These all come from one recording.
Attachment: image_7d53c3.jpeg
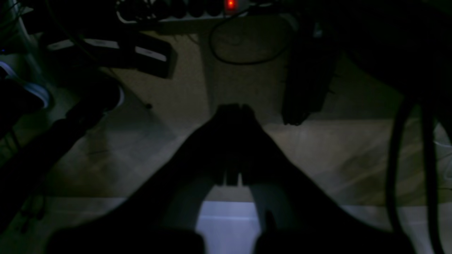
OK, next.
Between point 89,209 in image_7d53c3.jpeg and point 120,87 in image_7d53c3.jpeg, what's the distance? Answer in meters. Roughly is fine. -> About 0.93 m.
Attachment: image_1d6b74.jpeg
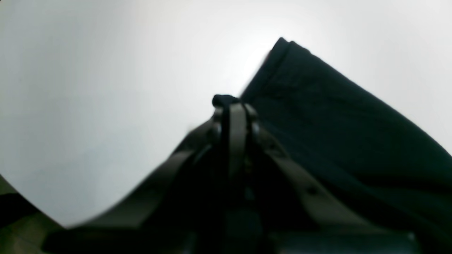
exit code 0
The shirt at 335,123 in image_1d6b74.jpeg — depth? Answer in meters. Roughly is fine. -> The depth is 0.19 m.
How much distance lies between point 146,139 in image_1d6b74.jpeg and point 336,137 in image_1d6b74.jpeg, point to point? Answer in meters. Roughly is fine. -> 0.18 m
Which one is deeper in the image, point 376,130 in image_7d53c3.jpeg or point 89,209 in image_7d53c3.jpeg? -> Looks like point 89,209 in image_7d53c3.jpeg.
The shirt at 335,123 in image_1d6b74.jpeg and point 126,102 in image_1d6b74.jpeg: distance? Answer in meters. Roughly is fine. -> ~0.20 m
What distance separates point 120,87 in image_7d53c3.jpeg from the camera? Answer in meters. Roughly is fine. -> 0.71 m or so.
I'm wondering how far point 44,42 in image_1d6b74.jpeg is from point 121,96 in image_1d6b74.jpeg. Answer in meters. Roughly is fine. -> I get 0.08 m.
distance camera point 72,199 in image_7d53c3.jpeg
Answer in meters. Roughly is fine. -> Maybe 1.22 m.
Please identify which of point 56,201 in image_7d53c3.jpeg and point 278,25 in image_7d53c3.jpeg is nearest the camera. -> Should be point 278,25 in image_7d53c3.jpeg.
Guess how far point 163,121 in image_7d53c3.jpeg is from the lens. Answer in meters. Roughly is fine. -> It's roughly 0.81 m from the lens.
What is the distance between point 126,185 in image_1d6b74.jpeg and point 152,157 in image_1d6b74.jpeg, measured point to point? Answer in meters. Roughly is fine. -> Best guess: 0.03 m.
